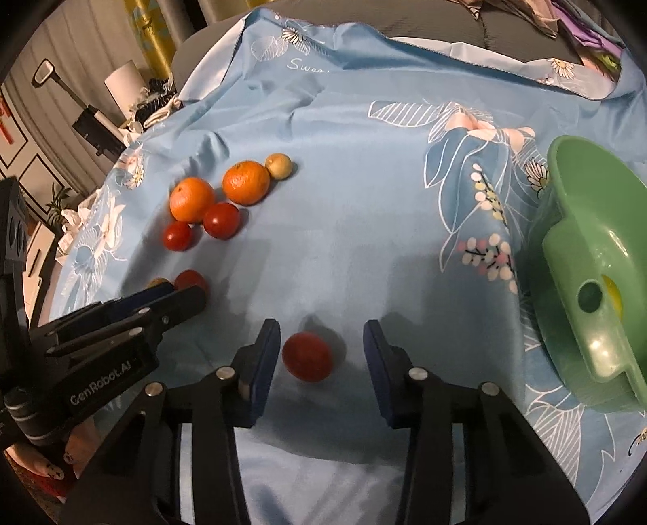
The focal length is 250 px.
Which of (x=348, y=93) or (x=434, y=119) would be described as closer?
(x=434, y=119)

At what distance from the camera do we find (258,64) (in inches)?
14.32

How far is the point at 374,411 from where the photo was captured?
0.373 ft

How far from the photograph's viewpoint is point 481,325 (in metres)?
0.12

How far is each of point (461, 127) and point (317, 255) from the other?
0.569 feet

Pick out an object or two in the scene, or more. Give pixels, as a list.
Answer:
- green bowl [599, 259]
- yellow-green fruit [614, 297]

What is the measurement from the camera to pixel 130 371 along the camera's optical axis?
2.63 inches

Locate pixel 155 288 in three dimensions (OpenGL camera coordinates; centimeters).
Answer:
(-12.0, -1.8, -14.6)

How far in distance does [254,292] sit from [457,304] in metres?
0.13

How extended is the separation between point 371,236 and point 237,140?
20.5 centimetres

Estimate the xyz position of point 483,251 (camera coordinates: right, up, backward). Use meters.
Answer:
(0.093, 0.007, -0.124)

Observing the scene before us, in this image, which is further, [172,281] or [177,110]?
[177,110]

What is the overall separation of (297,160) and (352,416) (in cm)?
22.2

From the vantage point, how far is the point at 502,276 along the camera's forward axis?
10.6 cm

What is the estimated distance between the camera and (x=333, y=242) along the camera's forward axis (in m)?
0.17

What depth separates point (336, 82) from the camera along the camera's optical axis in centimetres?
32.9

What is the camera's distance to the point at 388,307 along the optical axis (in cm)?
14.4

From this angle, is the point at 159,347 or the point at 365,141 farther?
the point at 365,141
